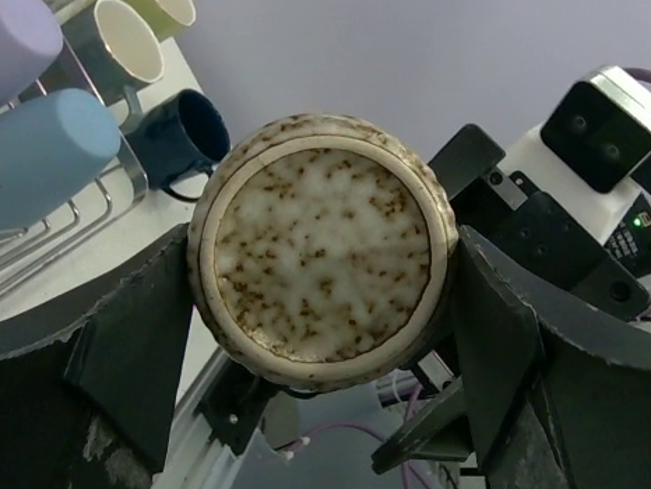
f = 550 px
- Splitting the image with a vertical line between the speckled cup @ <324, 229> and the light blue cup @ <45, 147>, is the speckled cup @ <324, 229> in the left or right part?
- right
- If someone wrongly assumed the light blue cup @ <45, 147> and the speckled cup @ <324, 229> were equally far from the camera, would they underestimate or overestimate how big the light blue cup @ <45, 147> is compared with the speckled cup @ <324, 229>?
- underestimate
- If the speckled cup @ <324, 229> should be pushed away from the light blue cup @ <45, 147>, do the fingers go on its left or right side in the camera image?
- left
